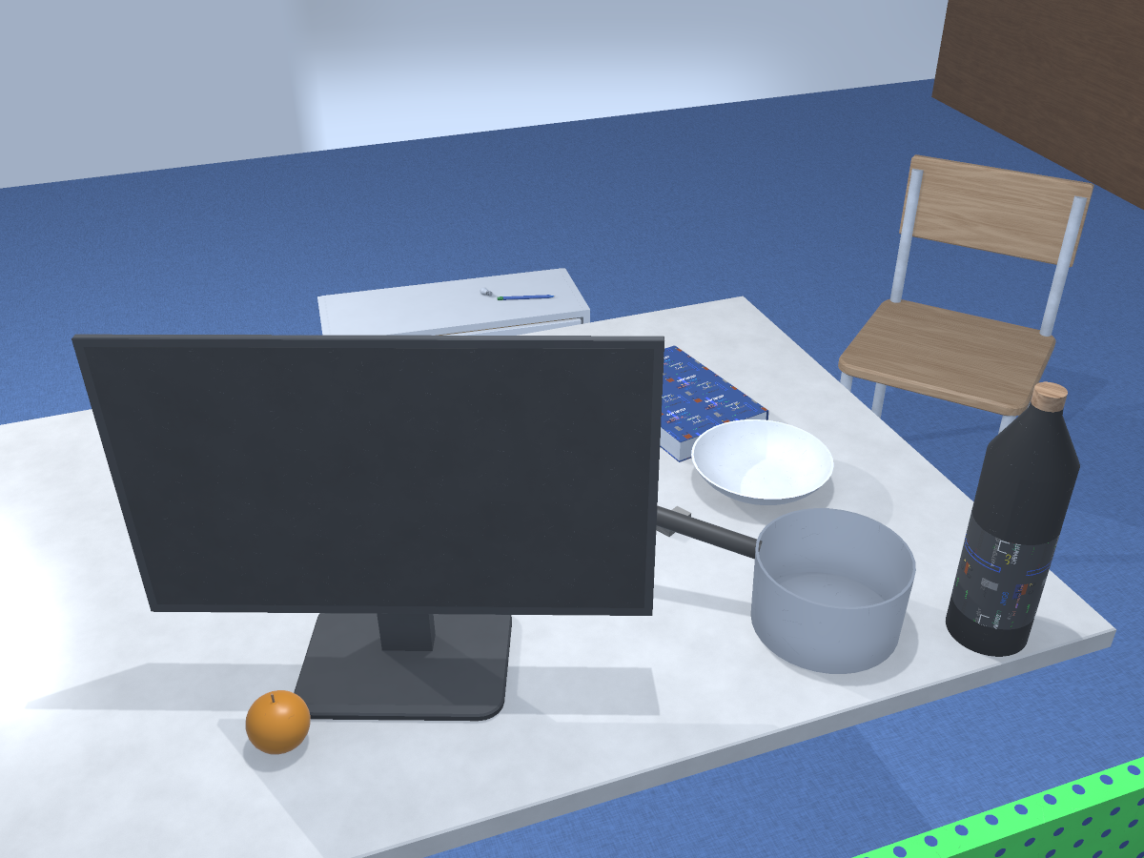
### Report the point-to-point distance between the bowl near [762, 461] and the spot at [859, 488]. In metres, please.
0.13 metres.

### Report the point-to-point distance between the pot near [824, 574] and the monitor near [387, 494]. In metres, please.
0.54 metres.

### Report the point-to-point distance between the spot at [765, 368] and the bottle near [1014, 527]. In metres, please.
0.67 metres.

### Report the point-to-point distance between the spot at [505, 550] and the spot at [865, 520]. In metres, please.
0.43 metres.

### Report the point-to-point distance between the spot at [767, 815] and the spot at [502, 613]. In metres, please.
1.18 metres.

### is the pot near [824, 574] further away than 2 metres from cam
Yes or no?
No.

### Does the monitor near [387, 494] lie farther from the camera than the spot at [765, 368]? Yes or no?
No.

### For this image, determine the depth of the bottle near [1014, 527]. In metres, please.
1.09 metres.

